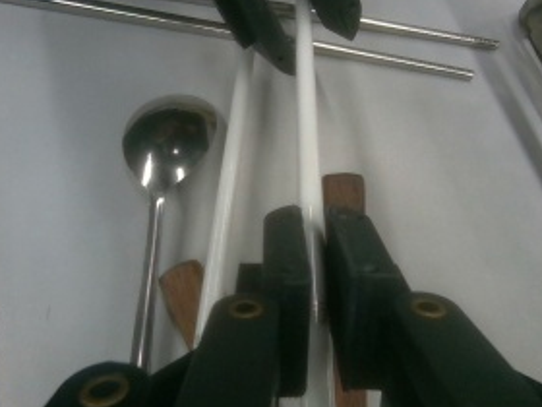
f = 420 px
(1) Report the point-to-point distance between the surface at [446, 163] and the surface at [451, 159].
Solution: 0.3cm
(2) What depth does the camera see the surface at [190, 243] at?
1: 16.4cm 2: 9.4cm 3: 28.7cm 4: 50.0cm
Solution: 1
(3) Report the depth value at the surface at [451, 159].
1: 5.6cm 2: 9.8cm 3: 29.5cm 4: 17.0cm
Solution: 4
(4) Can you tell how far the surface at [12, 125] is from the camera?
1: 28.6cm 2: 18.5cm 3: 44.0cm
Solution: 2
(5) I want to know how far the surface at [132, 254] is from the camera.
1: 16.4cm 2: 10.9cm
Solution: 1
